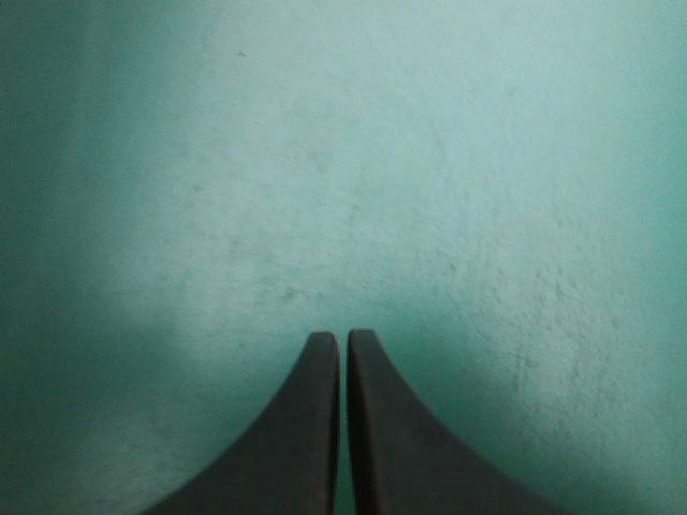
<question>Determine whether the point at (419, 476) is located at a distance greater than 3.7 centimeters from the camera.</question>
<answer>Yes</answer>
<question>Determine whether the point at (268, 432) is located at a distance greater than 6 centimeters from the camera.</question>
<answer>Yes</answer>
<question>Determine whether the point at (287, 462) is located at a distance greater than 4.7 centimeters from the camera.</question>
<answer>Yes</answer>
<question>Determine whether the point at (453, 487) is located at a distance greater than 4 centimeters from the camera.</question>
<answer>Yes</answer>
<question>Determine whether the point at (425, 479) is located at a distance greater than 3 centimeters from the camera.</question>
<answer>Yes</answer>
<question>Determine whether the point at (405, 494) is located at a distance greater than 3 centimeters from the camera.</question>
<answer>Yes</answer>
